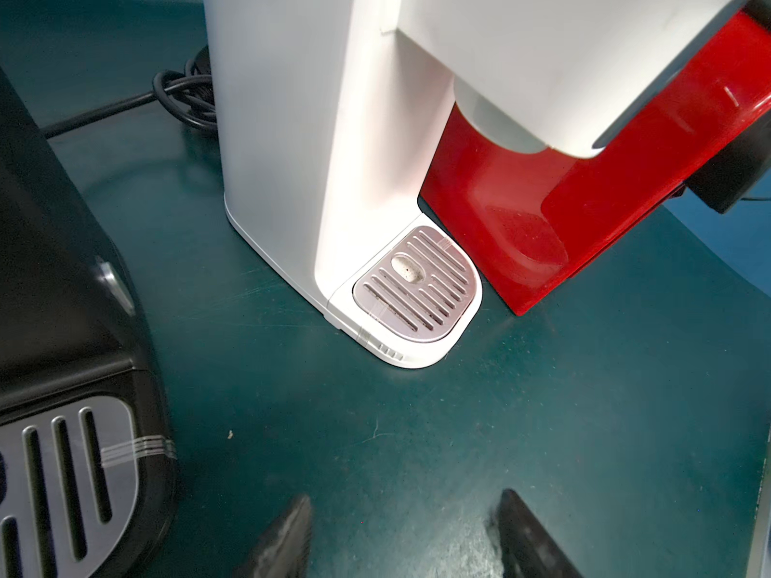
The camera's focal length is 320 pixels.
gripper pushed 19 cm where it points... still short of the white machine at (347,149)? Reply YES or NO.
NO
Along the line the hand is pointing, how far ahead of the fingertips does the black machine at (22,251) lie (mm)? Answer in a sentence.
The forward offset of the black machine at (22,251) from the gripper's fingertips along the approach axis is 38 mm.
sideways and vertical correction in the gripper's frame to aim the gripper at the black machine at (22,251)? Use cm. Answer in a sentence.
The alignment correction needed for the black machine at (22,251) in the gripper's frame is 12.5 cm to the left and 5.3 cm up.
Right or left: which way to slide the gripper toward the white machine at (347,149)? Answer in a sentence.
The white machine at (347,149) is positioned to the gripper's left.
